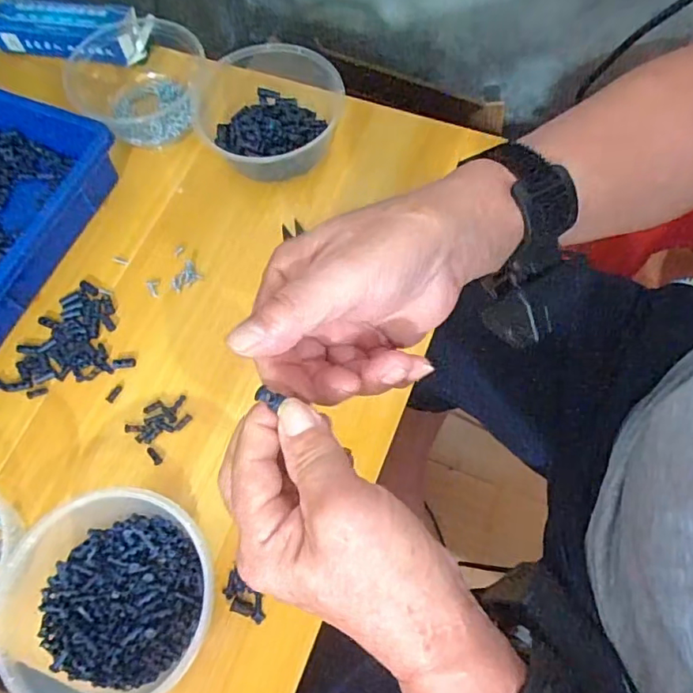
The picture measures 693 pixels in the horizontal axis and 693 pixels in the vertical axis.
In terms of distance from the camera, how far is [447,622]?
0.19m

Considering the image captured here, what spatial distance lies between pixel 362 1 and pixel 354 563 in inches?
34.76

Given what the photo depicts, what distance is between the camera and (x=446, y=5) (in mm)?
804

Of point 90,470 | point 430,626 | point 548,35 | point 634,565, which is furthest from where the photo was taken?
point 548,35

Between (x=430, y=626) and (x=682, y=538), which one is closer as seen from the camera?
(x=430, y=626)

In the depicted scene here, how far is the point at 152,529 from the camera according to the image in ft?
1.27

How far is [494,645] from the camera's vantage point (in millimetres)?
200

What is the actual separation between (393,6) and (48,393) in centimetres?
73.6

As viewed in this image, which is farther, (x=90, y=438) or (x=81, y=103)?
(x=81, y=103)

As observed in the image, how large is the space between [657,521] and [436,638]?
15.0 centimetres

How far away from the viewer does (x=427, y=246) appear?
0.783 ft

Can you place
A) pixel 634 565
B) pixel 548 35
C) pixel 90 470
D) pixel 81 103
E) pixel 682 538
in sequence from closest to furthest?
pixel 682 538 → pixel 634 565 → pixel 90 470 → pixel 81 103 → pixel 548 35

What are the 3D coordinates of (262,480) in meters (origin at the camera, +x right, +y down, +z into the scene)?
(-0.035, 0.056, 0.219)

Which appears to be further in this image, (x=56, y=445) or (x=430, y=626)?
(x=56, y=445)

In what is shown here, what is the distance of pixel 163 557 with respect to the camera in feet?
1.26

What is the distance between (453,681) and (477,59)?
0.86 m

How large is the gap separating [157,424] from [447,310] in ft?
0.92

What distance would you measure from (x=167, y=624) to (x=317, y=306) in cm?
27.8

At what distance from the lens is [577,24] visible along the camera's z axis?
2.510 ft

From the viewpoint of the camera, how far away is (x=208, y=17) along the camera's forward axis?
3.071 feet

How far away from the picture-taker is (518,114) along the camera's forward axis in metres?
0.94

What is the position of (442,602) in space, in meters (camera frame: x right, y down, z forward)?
(0.037, 0.100, 0.198)

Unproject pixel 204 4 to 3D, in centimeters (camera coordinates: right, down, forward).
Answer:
(-23.3, -56.0, 91.1)
